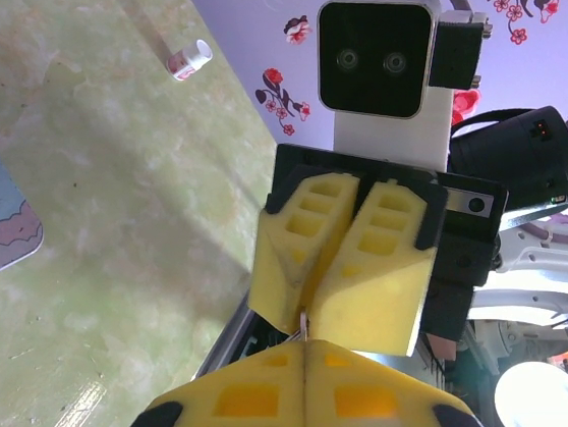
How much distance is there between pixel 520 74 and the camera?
560 mm

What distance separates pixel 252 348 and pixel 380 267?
0.363m

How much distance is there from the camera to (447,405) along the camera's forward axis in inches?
2.42

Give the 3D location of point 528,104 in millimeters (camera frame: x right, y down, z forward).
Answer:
(366, -163, 578)

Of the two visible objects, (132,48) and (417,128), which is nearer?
(417,128)

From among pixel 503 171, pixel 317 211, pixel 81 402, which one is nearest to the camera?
pixel 317 211

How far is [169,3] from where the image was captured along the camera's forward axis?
0.529 m

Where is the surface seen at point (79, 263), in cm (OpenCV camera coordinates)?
(-16.0, 3.9, 31.9)

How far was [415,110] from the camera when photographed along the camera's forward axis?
0.496 ft

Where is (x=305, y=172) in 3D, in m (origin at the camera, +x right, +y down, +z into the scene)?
(0.008, -0.015, 0.151)

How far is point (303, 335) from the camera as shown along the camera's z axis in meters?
0.100

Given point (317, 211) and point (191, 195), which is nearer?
point (317, 211)

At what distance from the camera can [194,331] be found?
1.281 feet

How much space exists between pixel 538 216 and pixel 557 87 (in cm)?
44.9

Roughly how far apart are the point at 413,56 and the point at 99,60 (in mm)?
361

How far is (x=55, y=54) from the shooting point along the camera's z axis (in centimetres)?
36.3

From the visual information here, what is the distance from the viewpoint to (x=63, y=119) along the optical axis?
349mm

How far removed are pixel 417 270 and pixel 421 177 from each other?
0.051 metres

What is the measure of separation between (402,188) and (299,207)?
0.127ft

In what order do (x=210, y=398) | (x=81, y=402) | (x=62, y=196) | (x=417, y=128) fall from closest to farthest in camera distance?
(x=210, y=398) < (x=417, y=128) < (x=81, y=402) < (x=62, y=196)

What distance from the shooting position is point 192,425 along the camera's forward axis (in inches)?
2.29

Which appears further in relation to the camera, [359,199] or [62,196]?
[62,196]

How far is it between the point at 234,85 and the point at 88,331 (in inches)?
16.08
